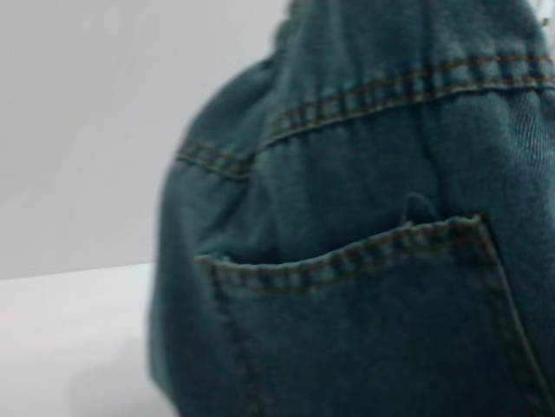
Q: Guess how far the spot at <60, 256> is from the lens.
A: About 0.433 metres from the camera.
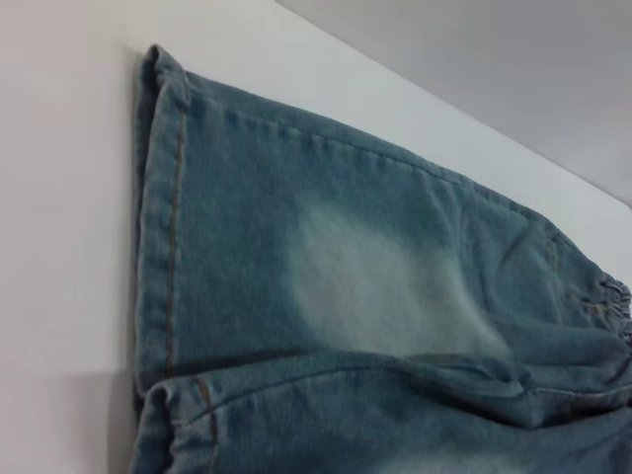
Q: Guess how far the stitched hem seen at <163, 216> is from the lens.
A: About 0.236 metres from the camera.
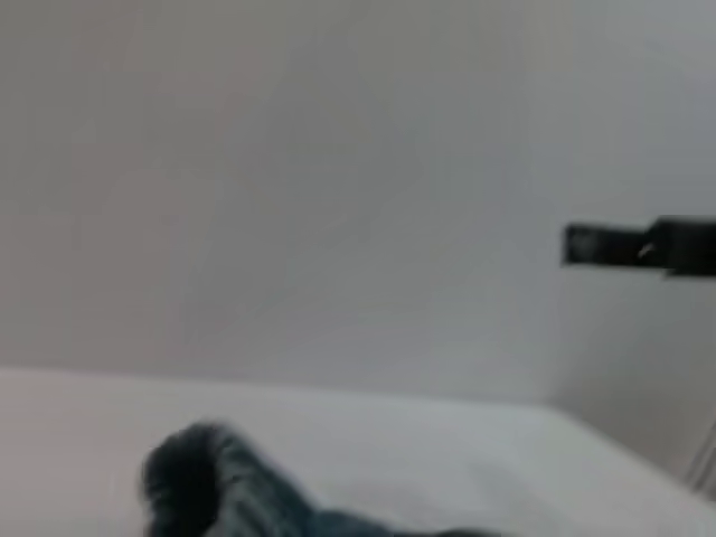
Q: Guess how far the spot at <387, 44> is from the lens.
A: About 0.434 metres from the camera.
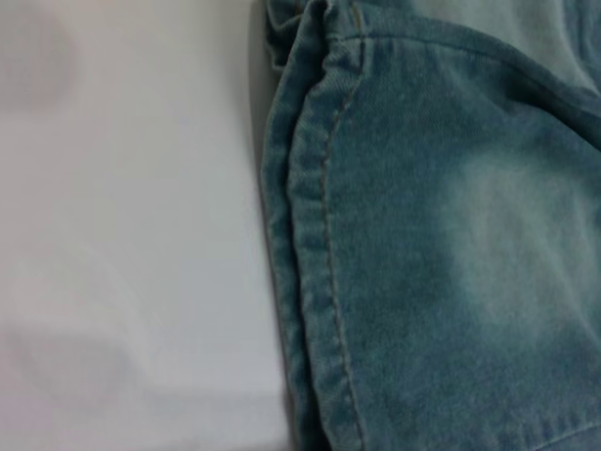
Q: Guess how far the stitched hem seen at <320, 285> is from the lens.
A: About 0.196 metres from the camera.
